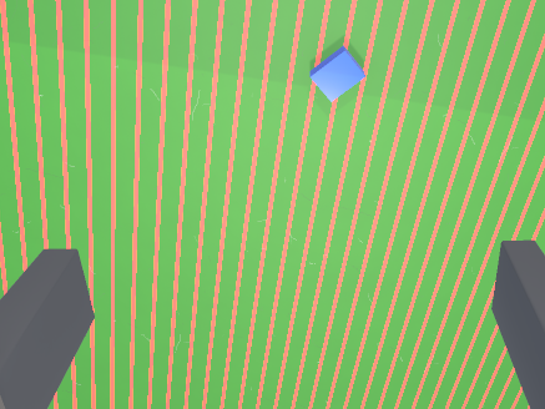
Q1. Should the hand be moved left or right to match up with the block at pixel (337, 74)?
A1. Going by the photo, right.

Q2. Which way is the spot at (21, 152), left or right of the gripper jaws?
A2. The spot at (21, 152)? left.

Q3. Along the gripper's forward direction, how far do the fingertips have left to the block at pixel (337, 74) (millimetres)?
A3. Something like 287 millimetres.

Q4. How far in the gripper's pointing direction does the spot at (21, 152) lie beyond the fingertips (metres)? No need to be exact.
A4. 0.29 metres from the fingertips.

